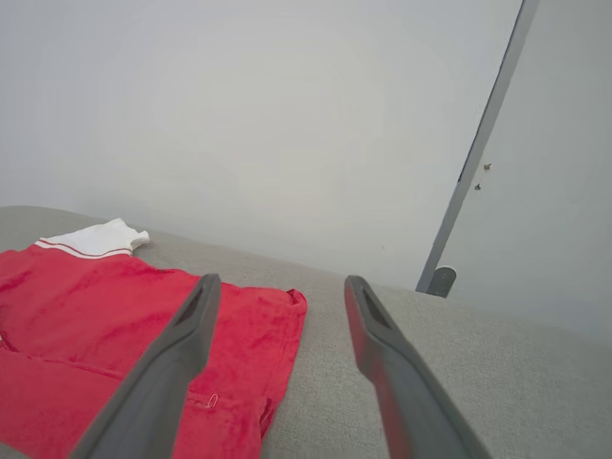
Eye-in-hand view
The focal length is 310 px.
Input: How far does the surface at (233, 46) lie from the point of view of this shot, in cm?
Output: ~53.1 cm.
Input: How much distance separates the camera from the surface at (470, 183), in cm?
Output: ~60.4 cm.
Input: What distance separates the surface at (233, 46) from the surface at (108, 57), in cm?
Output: ~25.8 cm.
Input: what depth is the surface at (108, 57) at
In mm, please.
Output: ~579 mm.
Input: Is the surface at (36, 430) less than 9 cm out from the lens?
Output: No.
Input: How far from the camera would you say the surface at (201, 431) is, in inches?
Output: ~9.2 in.
